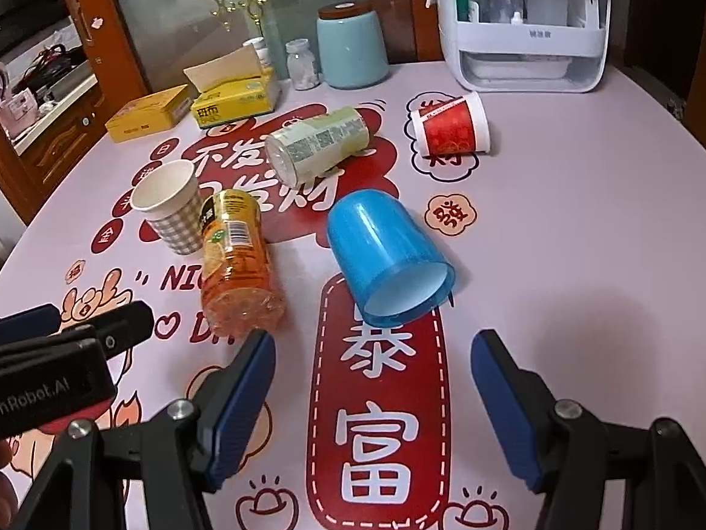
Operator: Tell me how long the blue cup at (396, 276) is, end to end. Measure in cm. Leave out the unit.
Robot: 10.9
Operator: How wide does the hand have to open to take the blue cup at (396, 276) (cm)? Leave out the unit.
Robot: 6.4
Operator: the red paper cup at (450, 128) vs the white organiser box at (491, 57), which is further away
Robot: white organiser box
